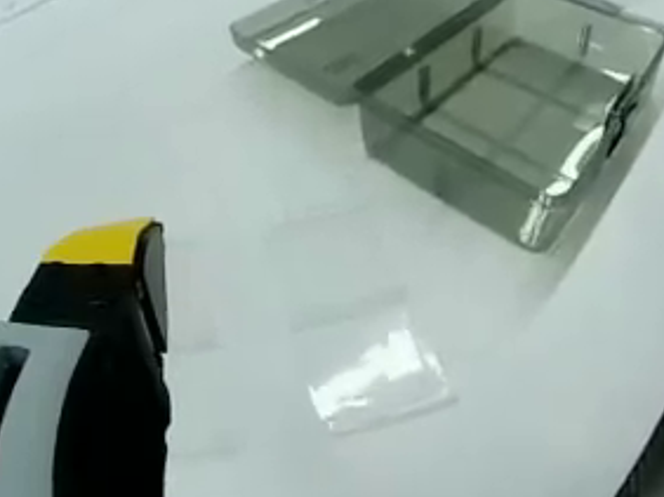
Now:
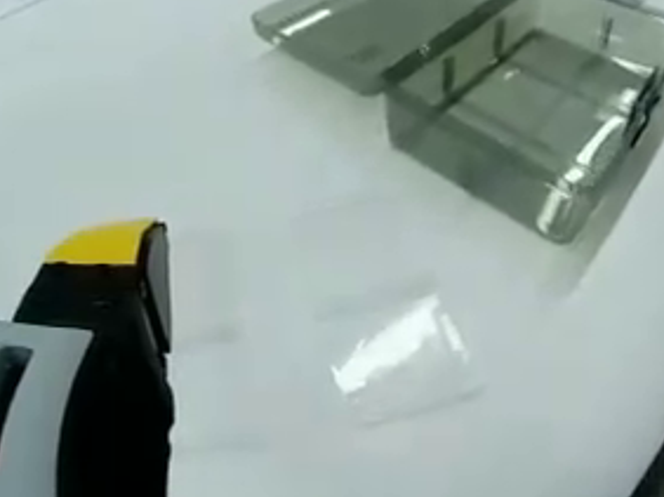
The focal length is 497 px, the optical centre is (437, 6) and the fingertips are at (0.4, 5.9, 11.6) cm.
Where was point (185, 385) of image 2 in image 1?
[181, 387]
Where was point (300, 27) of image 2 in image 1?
[284, 38]
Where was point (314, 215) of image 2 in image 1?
[292, 225]
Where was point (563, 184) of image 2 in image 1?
[542, 197]
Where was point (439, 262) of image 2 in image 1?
[414, 272]
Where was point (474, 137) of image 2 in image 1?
[448, 147]
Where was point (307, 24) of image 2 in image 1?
[291, 36]
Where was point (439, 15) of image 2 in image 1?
[416, 24]
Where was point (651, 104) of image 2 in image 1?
[626, 111]
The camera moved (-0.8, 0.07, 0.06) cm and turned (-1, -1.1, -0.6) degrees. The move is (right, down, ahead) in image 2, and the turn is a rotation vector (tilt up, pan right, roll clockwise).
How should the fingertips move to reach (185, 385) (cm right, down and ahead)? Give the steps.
Match in image 1: (181, 387)
Lens distortion: too large to triangulate
Estimated depth ≈ 13.0 cm
Right of the camera ≈ -9.7 cm
Down from the camera ≈ 14.6 cm
Offset = (right, down, depth) − fingertips = (-9.7, 14.6, 13.0) − (0.4, 5.9, 11.6) = (-10.1, 8.7, 1.4) cm
Between the fingers? no
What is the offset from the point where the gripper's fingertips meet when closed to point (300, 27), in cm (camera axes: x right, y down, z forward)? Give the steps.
Match in image 1: (284, 38)
Lens distortion: too large to triangulate
Estimated depth ≈ 30.3 cm
Right of the camera ≈ -8.6 cm
Down from the camera ≈ 1.3 cm
Offset = (right, down, depth) − fingertips = (-8.6, 1.3, 30.3) − (0.4, 5.9, 11.6) = (-9.0, -4.6, 18.7) cm
Between the fingers? no
